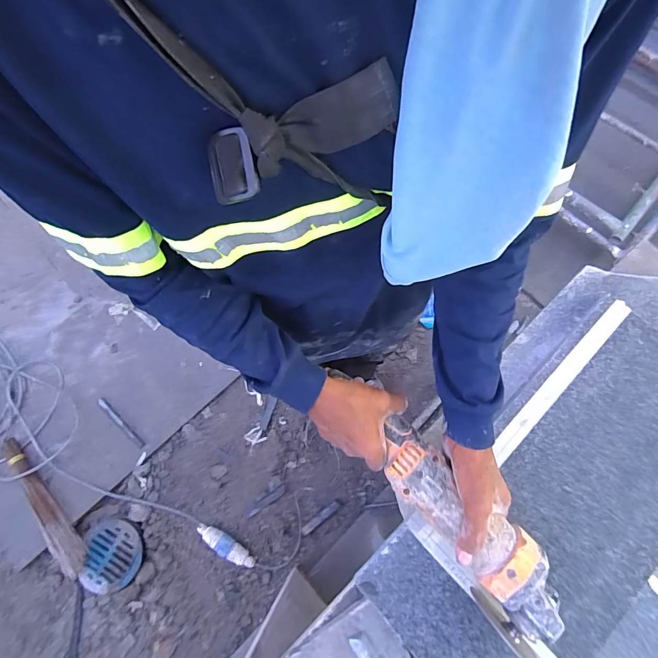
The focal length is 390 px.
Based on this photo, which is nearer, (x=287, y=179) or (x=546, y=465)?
(x=287, y=179)

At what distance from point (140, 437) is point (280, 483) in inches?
18.36

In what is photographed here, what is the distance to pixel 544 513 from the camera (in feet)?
1.611

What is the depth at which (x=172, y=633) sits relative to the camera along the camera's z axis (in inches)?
46.42

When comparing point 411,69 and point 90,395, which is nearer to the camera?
point 411,69

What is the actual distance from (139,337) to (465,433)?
127.9 centimetres

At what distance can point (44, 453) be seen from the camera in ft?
4.242

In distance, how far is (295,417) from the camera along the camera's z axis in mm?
1332

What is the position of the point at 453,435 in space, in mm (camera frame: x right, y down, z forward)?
(138, 116, 430)

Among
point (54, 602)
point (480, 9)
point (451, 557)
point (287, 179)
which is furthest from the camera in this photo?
point (54, 602)

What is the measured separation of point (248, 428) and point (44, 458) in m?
0.609

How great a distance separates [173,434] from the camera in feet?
4.290

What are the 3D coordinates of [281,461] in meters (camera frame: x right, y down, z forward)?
(-0.148, 0.418, 1.292)

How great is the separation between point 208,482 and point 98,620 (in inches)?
17.77

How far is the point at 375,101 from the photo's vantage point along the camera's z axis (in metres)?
0.195

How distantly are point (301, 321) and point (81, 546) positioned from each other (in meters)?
1.221

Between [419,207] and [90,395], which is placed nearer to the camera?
[419,207]

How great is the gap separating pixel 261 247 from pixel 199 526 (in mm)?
1175

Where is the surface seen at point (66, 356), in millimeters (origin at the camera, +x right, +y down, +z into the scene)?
(-871, 85, 1382)

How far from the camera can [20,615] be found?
46.02 inches

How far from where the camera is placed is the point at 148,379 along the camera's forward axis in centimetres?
135.3

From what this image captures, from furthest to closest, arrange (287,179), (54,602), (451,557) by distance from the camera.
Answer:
(54,602), (451,557), (287,179)

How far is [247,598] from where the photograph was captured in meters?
1.163
